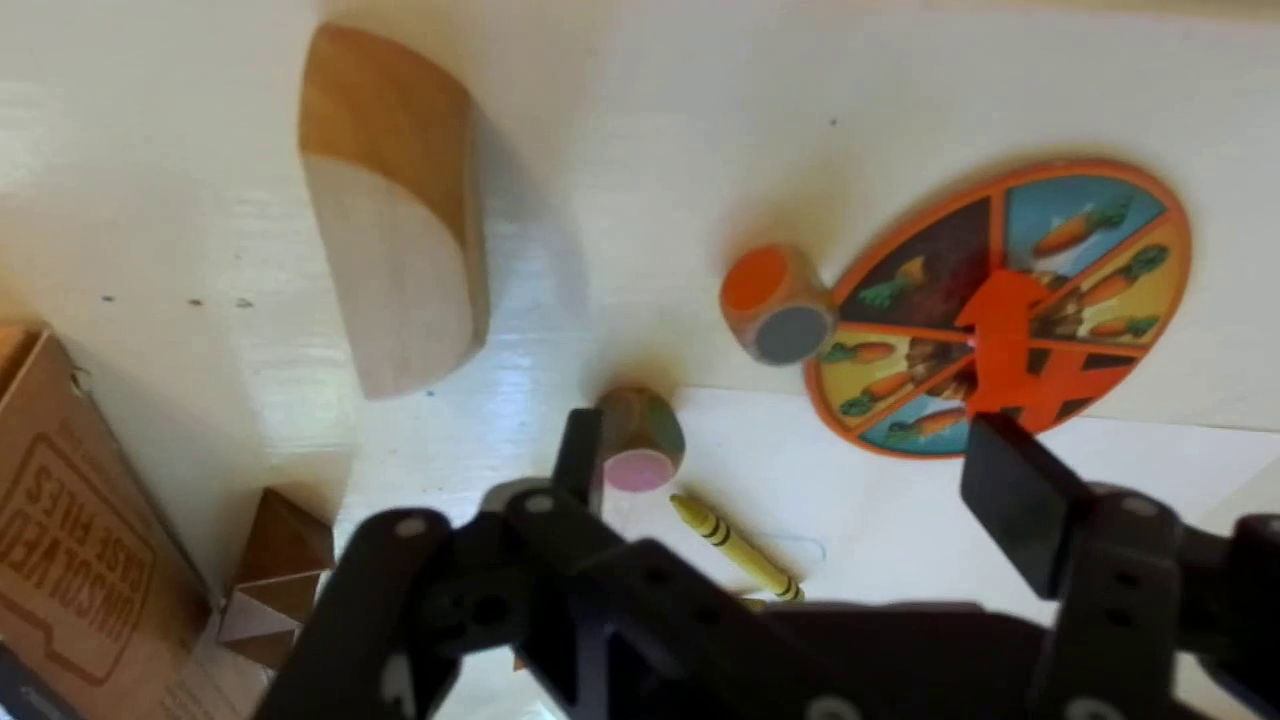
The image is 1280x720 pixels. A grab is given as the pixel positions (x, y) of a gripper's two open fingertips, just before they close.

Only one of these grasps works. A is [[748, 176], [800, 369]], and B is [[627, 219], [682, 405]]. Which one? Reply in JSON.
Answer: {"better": "A", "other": "misses"}

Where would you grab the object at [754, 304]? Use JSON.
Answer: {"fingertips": [[676, 323], [869, 247]]}

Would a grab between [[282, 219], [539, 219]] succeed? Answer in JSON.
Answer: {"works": true}

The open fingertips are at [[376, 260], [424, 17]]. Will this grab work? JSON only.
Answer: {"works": false, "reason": "finger_hits_object"}

